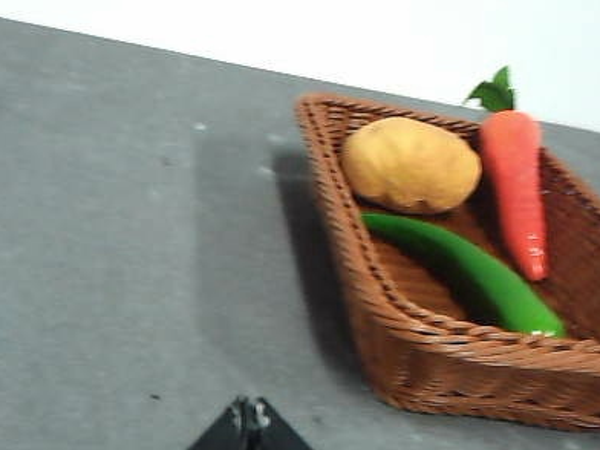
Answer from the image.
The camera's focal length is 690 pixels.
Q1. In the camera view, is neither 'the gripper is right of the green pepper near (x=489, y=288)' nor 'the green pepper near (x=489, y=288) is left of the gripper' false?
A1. no

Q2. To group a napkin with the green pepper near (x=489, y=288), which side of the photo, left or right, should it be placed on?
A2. right

